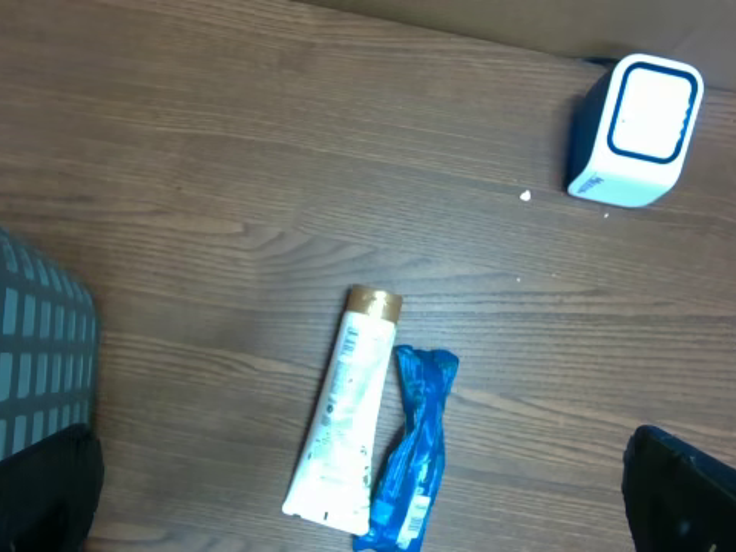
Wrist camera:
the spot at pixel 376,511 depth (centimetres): 43.0
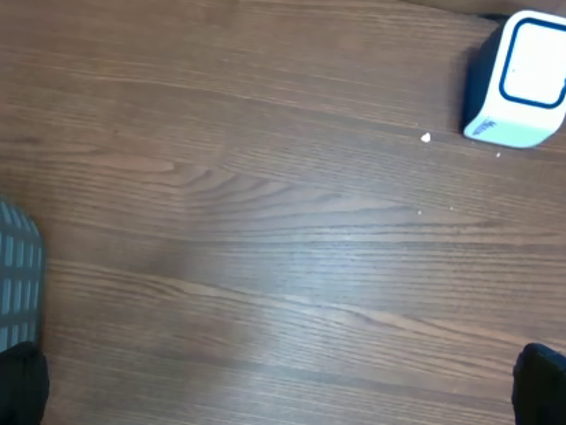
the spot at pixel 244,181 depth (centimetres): 49.0
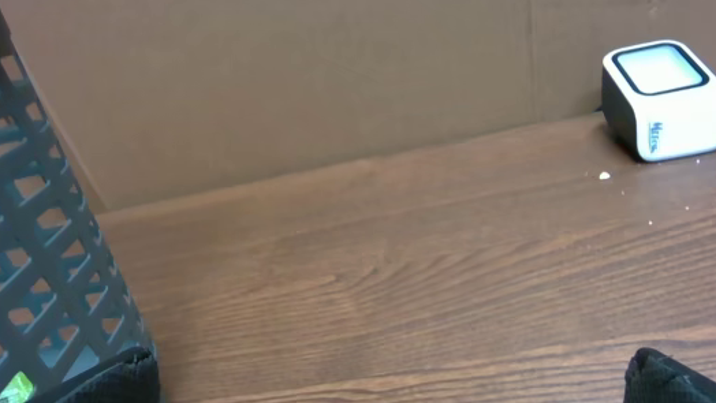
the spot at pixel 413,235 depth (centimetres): 43.5
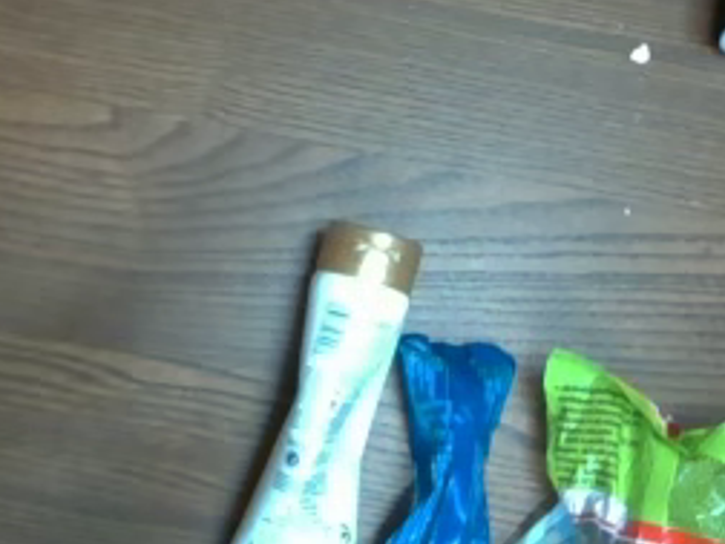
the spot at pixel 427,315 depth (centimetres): 48.8
